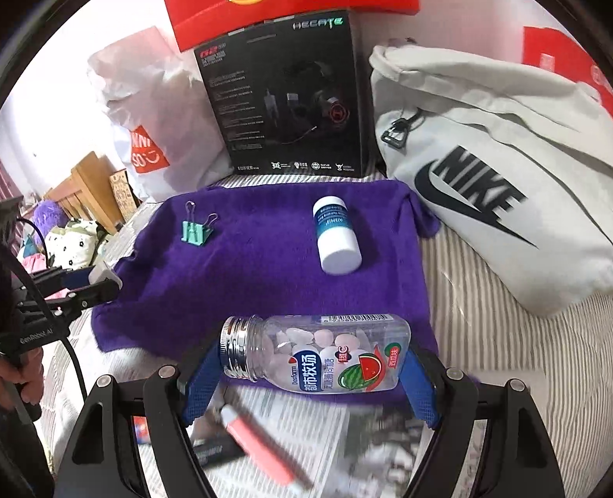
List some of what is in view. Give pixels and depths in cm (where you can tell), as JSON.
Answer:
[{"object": "pink marker", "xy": [257, 449], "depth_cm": 12.1}, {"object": "clear candy bottle", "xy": [314, 353]}, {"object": "teal binder clip", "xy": [195, 231], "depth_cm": 27.4}, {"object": "dark box", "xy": [216, 449], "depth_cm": 12.0}, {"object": "small blue-and-white bottle", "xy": [336, 239], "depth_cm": 19.9}]

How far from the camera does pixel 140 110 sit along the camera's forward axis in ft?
0.713

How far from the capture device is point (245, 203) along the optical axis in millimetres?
290

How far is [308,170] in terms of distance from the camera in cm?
33.7

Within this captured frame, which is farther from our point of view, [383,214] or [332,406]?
[383,214]

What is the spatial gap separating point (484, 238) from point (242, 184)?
33.6cm

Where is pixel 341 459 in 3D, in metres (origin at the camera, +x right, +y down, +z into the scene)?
(0.024, 0.145, 0.117)

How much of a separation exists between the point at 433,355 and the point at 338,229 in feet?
0.464

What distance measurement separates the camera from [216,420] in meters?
0.141

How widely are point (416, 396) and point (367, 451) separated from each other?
9.6 centimetres

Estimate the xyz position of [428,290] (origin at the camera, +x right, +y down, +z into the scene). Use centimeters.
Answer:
(11.1, 3.7, 19.4)

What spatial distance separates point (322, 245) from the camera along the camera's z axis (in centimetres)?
20.5

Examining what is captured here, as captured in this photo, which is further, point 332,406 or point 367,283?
point 367,283

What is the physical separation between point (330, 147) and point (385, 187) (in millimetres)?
105

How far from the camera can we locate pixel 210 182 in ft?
1.226

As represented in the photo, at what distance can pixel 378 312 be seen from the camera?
0.184 m

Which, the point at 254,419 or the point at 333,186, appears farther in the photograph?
the point at 333,186

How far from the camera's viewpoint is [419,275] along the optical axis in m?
0.167
